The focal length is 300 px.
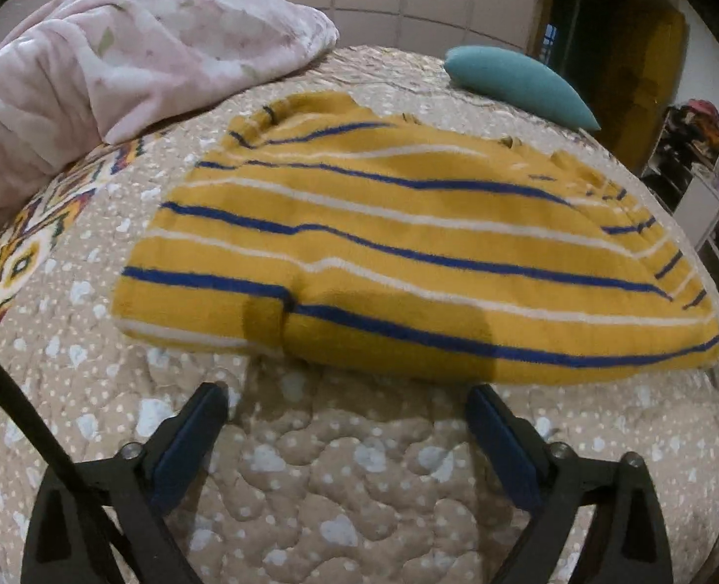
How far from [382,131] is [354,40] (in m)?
2.013

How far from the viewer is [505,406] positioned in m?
0.089

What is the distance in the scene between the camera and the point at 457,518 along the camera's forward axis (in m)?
0.080

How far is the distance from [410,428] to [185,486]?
0.262 feet

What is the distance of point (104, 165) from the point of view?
230 mm

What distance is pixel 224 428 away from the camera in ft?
0.306

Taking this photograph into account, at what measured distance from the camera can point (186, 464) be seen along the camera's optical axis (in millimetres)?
67

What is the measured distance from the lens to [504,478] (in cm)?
7.2

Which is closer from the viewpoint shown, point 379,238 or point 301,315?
point 301,315

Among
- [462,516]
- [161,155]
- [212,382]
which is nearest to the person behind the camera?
[462,516]

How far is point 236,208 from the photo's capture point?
0.409 ft

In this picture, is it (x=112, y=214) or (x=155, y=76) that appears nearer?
(x=112, y=214)

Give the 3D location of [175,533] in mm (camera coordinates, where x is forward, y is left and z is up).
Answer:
(62, 61, -81)

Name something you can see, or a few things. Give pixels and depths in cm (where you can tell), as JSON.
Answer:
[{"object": "pink floral blanket", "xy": [105, 69]}, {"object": "quilted beige bedspread", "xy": [351, 486], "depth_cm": 8.7}, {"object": "small mustard-yellow garment", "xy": [400, 245], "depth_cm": 13.0}]

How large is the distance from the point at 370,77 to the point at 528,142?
382 mm

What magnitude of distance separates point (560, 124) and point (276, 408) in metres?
0.841

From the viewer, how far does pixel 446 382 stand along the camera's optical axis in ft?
0.380

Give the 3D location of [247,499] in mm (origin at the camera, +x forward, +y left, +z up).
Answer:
(77, 36, -68)
